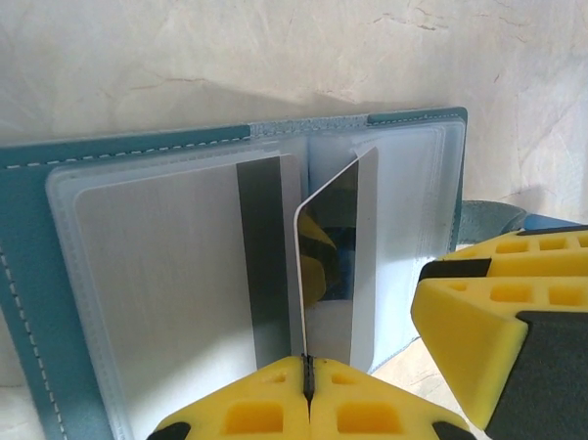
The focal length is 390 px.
- Please say if the wallet is on the left or right of the tool.
= left
